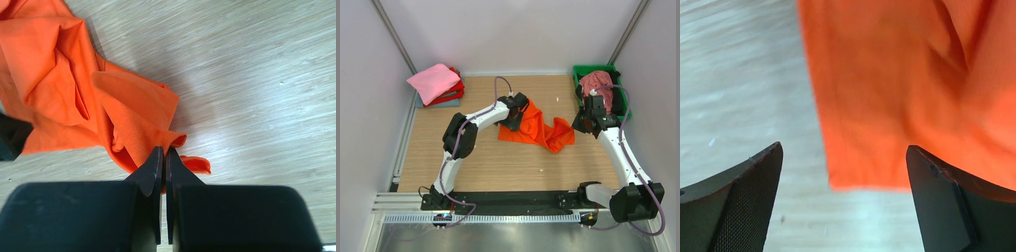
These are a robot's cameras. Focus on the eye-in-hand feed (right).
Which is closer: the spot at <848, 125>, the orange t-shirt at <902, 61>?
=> The orange t-shirt at <902, 61>.
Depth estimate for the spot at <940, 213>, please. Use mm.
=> 98 mm.
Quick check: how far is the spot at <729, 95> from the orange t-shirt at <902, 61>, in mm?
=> 126 mm.
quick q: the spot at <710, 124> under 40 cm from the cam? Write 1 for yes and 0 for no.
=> 1
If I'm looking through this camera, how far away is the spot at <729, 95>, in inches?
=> 7.1 in.
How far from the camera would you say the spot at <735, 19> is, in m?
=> 0.150 m.
